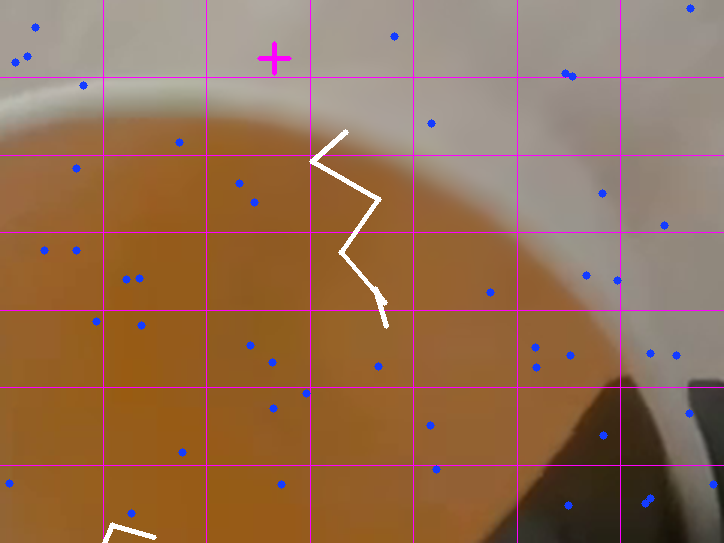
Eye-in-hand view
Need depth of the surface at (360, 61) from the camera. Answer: 36.0 centimeters.
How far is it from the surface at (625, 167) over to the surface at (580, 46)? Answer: 4.5 centimeters.
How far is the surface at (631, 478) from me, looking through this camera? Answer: 7.7 centimeters.
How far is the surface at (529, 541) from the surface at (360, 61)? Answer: 30.7 centimeters.
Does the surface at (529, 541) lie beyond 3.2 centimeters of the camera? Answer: Yep.
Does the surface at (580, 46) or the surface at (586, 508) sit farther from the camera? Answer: The surface at (580, 46).
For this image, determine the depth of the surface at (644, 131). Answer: 33.6 centimeters.
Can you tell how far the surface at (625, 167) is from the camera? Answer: 33.8 centimeters.
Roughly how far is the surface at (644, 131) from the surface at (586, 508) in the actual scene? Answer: 28.5 centimeters.
